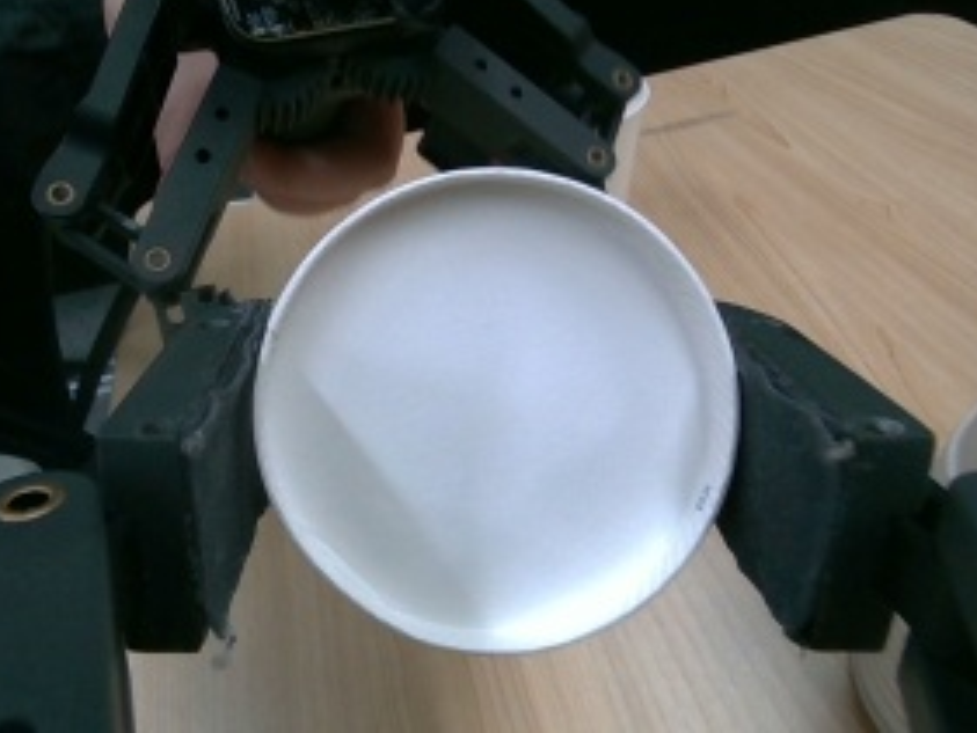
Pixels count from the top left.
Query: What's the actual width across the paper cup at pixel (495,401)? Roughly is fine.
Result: 6cm
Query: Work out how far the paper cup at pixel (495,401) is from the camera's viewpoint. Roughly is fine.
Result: 9cm
